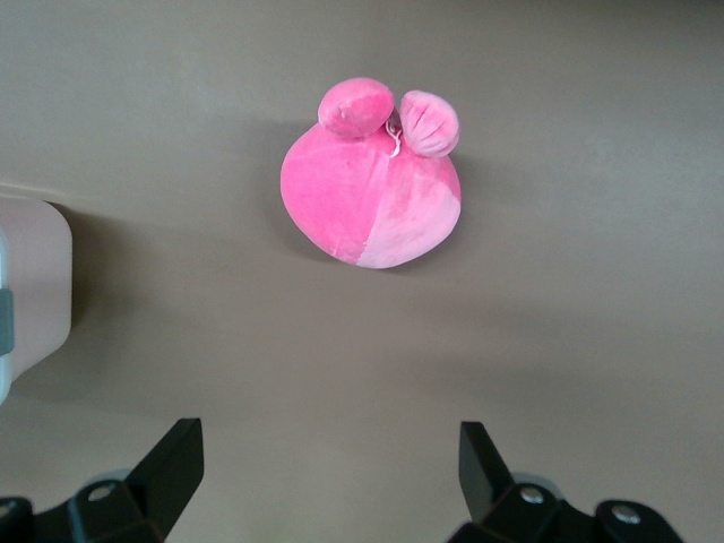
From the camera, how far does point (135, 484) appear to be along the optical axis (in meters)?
0.113

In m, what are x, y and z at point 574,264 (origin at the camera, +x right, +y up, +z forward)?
(0.257, 0.011, 0.535)

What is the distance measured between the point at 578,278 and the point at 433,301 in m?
0.181

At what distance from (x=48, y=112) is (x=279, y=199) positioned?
0.941ft

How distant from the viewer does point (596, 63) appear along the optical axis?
1.602 ft

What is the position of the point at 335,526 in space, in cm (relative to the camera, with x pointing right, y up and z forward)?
(-4.2, -35.8, 61.4)

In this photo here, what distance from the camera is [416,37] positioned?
1.593 feet

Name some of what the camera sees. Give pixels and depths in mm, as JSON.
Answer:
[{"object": "box", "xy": [28, 294], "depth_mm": 439}, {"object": "toy", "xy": [373, 191], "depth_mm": 375}]

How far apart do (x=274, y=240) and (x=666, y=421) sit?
0.565 meters

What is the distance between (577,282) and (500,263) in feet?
0.328

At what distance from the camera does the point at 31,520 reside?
0.102 m

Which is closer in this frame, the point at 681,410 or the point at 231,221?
the point at 231,221

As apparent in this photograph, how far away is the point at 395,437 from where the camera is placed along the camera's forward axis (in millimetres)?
585

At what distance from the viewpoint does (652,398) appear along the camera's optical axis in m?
0.569

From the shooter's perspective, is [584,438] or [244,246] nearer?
[244,246]

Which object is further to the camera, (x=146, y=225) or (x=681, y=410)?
(x=681, y=410)

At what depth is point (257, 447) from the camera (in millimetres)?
590

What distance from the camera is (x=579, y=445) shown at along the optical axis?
0.584 metres
